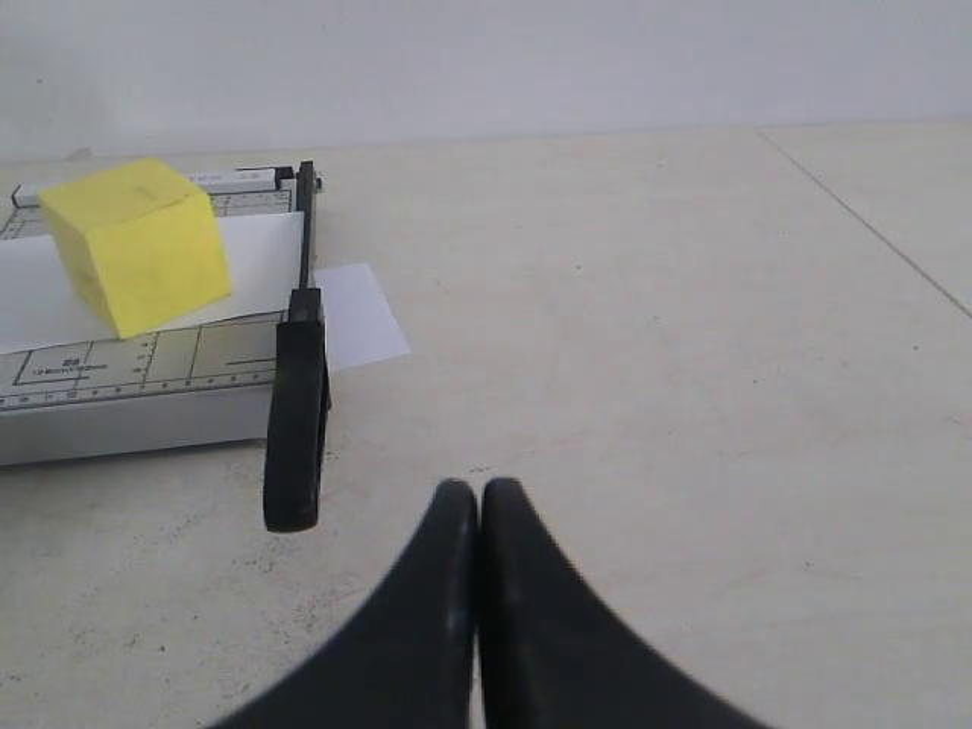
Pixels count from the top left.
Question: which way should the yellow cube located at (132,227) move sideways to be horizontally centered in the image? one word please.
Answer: right

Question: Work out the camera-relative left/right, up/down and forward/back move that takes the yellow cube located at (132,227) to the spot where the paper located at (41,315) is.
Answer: left by 6.6 centimetres, then down by 4.0 centimetres, then forward by 4.0 centimetres

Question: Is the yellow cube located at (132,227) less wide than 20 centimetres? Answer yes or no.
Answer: yes

